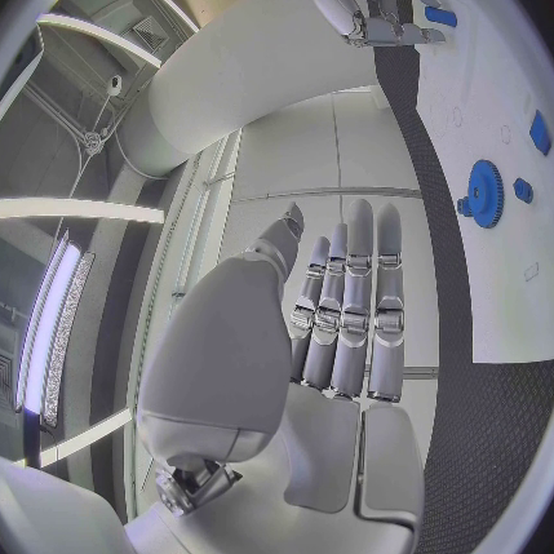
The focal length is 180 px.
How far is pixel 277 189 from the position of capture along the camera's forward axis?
1234 millimetres

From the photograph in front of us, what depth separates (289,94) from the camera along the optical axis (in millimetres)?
1095

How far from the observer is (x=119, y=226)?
3.954 ft

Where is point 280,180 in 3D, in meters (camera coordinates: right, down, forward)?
(0.033, -0.580, 1.244)

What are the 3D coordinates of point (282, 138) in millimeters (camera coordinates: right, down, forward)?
(55, -971, 1370)

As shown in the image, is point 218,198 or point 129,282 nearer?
point 129,282

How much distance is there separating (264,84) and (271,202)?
0.75 metres

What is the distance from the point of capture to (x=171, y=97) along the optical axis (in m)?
0.97

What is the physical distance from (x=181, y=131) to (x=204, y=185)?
0.80 metres

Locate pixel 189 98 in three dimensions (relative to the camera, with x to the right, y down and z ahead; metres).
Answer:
(-0.673, -1.137, 1.012)

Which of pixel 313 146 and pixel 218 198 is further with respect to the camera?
pixel 218 198

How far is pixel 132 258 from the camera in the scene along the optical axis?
133.2 centimetres

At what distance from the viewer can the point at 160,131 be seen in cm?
115.7

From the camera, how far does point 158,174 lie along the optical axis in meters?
1.53

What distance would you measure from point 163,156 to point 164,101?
480 mm

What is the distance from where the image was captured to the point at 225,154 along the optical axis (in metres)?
2.09

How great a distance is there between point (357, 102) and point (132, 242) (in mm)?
2358

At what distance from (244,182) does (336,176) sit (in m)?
0.73

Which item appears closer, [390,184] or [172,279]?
[390,184]

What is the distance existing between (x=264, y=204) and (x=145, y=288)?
3.763ft

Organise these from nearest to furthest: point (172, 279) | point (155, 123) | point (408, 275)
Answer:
point (408, 275), point (155, 123), point (172, 279)

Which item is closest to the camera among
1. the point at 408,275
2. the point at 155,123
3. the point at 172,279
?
the point at 408,275

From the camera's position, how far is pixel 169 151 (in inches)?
53.23
